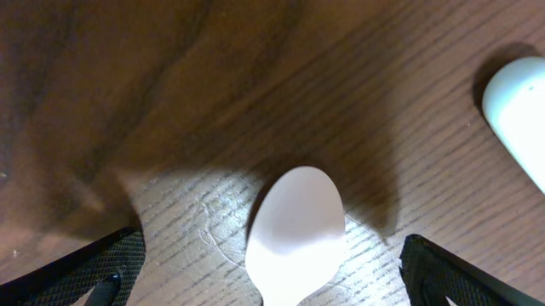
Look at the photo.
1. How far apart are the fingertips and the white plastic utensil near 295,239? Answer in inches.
Approximately 0.4 inches.
